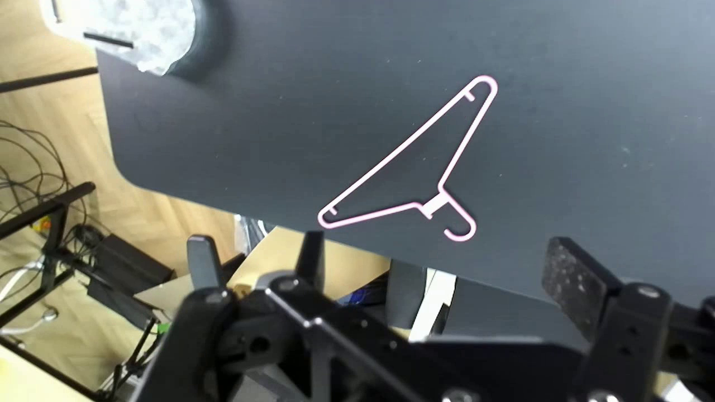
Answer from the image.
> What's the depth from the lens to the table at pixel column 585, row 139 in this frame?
604 millimetres
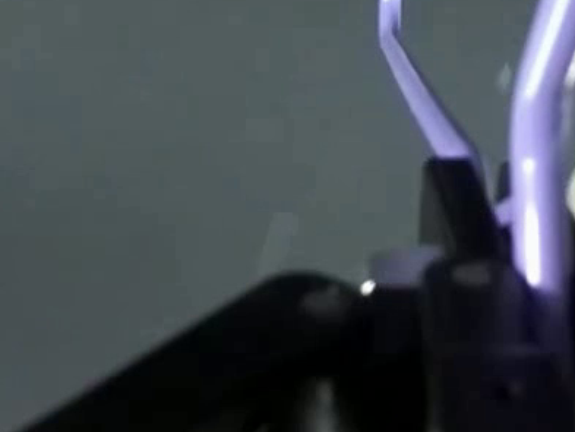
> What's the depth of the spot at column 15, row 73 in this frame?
597 millimetres
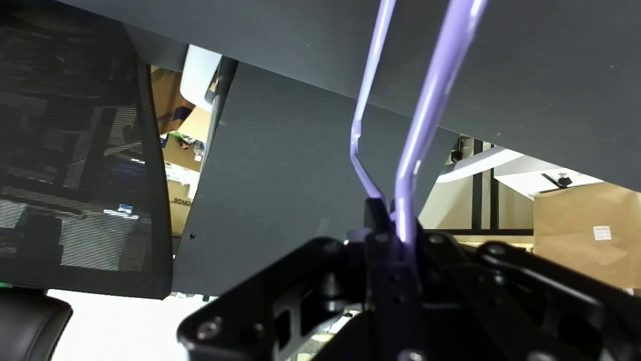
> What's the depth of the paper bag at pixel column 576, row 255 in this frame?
1012 millimetres
